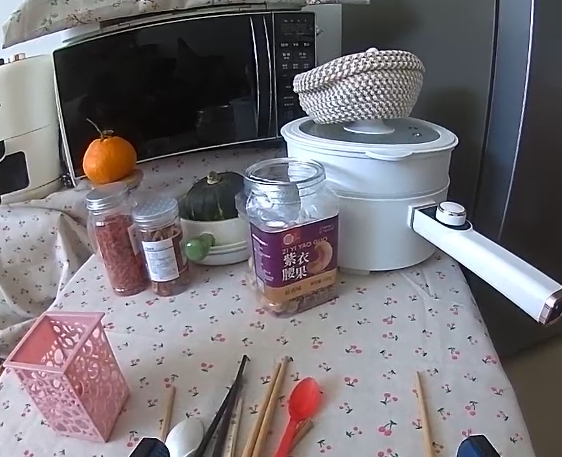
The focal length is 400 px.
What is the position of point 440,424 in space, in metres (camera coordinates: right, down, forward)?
(0.142, 0.169, 0.300)

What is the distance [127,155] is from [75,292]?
0.215 m

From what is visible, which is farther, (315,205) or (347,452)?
(315,205)

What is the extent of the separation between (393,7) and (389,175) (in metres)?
0.482

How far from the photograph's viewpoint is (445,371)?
14.19 inches

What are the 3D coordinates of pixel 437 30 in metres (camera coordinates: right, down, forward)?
(0.252, -0.362, 0.599)

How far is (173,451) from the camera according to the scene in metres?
0.287

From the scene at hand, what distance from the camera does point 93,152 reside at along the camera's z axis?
54.5 centimetres

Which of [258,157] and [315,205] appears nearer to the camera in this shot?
[315,205]

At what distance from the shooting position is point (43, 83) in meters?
0.640

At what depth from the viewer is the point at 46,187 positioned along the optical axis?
2.283 ft

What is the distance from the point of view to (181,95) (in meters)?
0.651

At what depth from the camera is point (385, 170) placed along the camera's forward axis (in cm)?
43.9

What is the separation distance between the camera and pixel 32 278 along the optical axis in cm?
67.8

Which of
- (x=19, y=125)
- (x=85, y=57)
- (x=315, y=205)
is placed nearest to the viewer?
(x=315, y=205)

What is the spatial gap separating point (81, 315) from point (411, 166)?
37.7 centimetres

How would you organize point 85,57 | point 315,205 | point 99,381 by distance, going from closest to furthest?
1. point 99,381
2. point 315,205
3. point 85,57

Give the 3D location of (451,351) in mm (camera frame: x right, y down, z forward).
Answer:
(183, 126, 385)

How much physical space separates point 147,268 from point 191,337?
4.79 inches

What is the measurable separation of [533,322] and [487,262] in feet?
1.645

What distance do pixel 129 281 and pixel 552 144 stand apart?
2.116 feet

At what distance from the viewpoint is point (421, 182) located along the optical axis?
0.456 meters

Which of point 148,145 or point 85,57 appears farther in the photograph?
point 148,145
